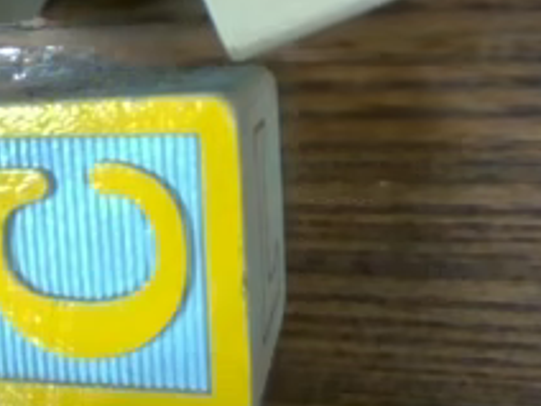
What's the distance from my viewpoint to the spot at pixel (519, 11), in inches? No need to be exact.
The spot at pixel (519, 11) sits about 4 inches away.
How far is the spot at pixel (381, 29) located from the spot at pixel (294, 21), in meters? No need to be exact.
It comes to 0.03 meters.
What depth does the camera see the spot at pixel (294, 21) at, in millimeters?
Its depth is about 64 millimeters.
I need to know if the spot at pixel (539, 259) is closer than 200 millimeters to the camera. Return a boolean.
true
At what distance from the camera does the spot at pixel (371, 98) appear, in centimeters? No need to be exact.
About 9 centimeters.
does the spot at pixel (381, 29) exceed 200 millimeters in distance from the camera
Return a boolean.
false
